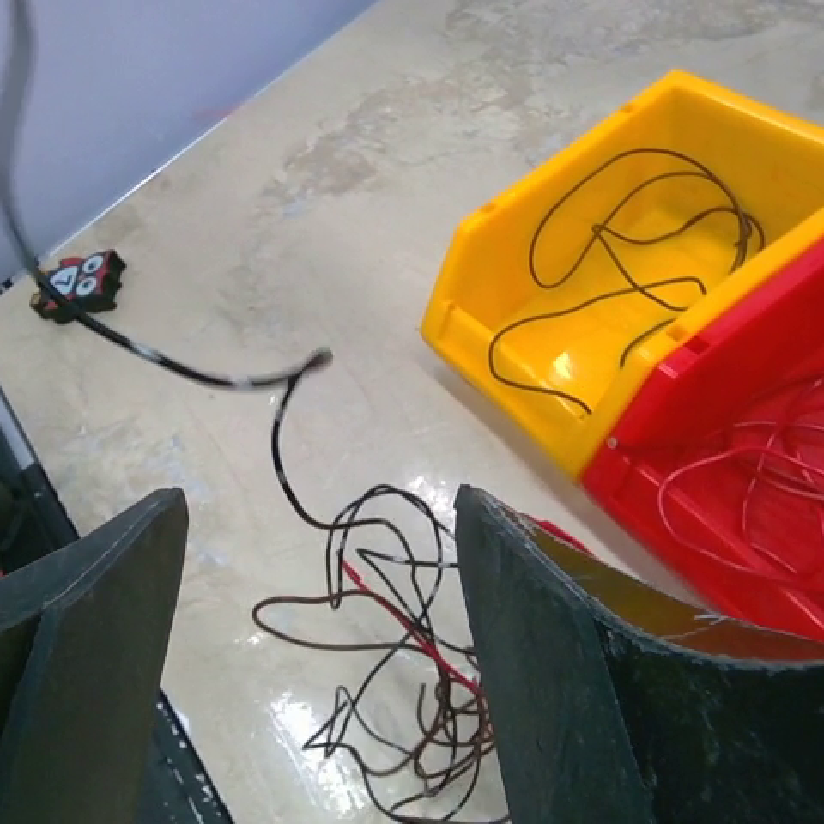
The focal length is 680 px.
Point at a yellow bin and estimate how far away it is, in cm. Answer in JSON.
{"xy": [546, 313], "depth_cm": 37.8}
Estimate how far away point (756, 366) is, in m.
0.288
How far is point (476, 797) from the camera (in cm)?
27.3
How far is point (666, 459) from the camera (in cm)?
28.2
